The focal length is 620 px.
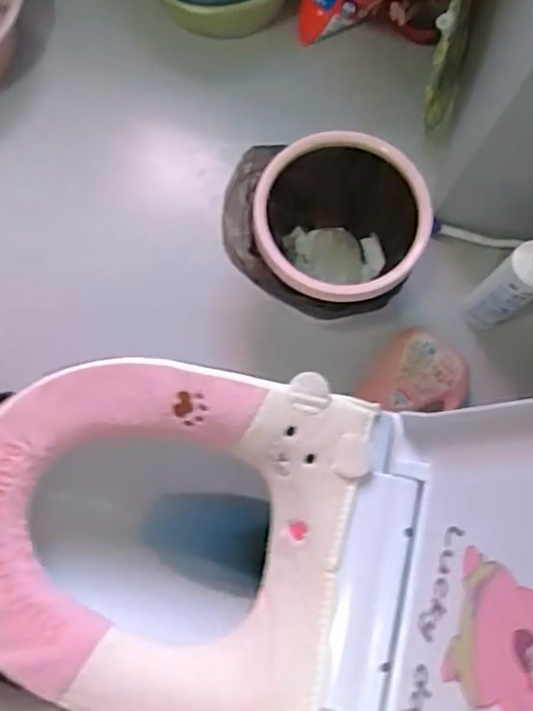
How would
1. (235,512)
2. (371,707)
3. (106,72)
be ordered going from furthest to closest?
1. (106,72)
2. (235,512)
3. (371,707)

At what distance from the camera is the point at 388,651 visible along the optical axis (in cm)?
61.9

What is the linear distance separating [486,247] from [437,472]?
2.101 feet

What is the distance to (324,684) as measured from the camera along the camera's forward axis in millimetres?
624

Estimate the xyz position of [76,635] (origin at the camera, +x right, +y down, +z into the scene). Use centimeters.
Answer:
(-19.1, 28.0, 63.4)

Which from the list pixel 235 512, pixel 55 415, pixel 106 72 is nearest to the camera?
pixel 55 415

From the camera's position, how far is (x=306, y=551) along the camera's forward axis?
66.8 centimetres

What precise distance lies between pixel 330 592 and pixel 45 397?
0.363 meters

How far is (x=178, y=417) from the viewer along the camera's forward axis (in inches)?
27.03

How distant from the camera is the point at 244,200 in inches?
38.72

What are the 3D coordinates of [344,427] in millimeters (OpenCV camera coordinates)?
(84, 76, 674)

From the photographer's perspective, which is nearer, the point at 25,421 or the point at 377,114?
the point at 25,421

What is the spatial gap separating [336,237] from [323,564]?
0.658 meters

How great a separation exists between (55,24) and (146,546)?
1147 mm

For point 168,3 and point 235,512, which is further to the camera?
point 168,3

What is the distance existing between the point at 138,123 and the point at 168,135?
0.250 feet

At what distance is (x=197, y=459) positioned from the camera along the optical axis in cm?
81.6

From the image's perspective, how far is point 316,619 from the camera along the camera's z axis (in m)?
0.637

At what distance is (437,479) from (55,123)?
115.6cm

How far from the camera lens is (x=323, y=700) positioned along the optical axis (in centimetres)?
62.1

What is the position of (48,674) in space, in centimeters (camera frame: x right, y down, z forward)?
(-21.3, 31.1, 61.8)

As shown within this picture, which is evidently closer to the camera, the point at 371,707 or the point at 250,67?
the point at 371,707

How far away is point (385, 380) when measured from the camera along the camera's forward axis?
1.070 metres
